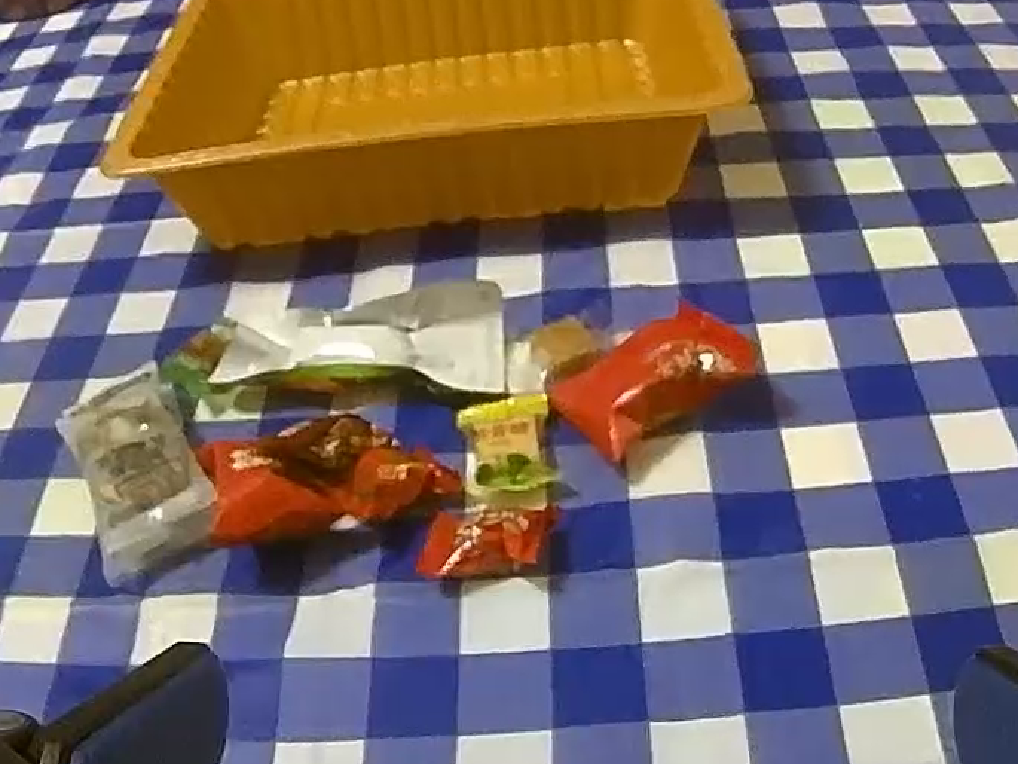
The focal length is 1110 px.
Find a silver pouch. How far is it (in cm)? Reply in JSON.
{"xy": [373, 332], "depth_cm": 41.3}
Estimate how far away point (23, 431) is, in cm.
41.1
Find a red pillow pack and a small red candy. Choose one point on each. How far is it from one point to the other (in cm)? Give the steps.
Red pillow pack: pixel (654, 376), depth ~ 37.2 cm
Small red candy: pixel (489, 543), depth ~ 34.1 cm
Offset across the image ~ 7.4 cm
Depth offset = 37.2 - 34.1 = 3.1 cm
Straight-line distance = sqrt(offset across the image**2 + depth offset**2) = sqrt(7.4**2 + 3.1**2) = 8.0 cm
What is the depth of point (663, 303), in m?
0.44
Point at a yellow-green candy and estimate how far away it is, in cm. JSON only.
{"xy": [507, 454], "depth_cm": 37.3}
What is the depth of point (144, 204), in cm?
52.5
